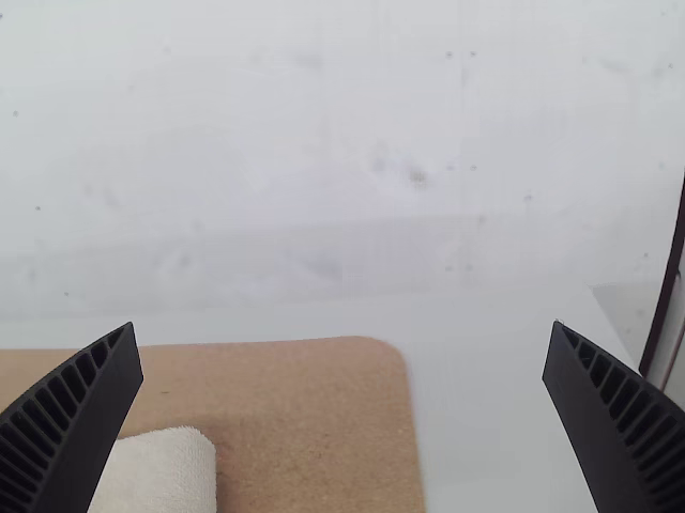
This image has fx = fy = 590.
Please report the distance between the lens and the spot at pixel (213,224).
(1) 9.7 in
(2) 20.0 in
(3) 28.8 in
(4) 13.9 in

(3)

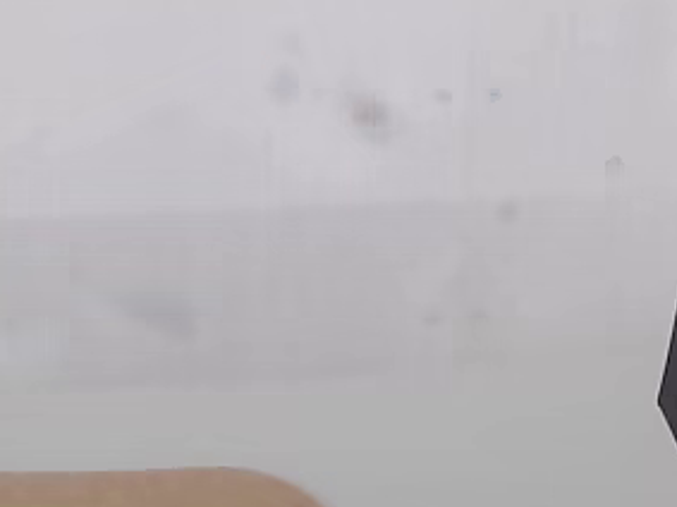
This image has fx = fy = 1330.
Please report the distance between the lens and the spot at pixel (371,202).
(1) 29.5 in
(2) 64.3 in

(1)

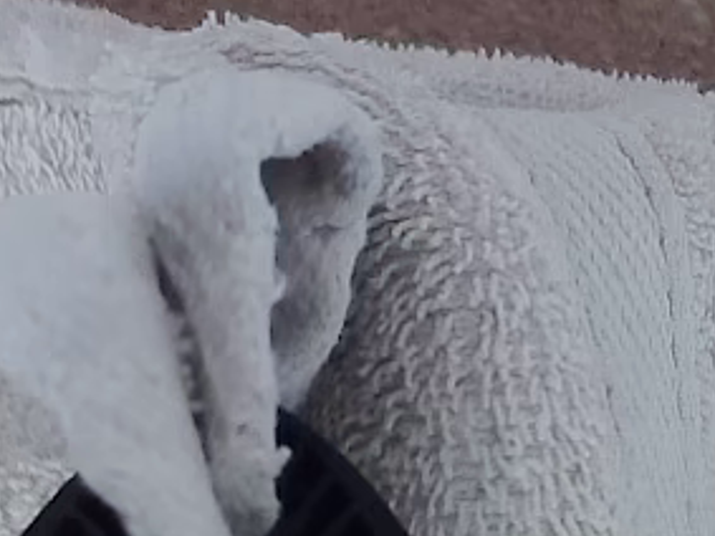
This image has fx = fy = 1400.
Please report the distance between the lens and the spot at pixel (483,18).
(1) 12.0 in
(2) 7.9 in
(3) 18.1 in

(2)

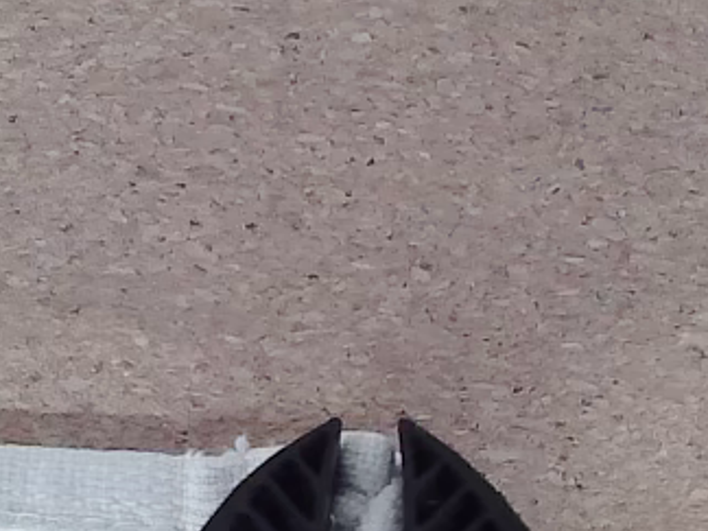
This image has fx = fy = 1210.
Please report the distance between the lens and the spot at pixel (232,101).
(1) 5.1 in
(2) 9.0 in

(1)

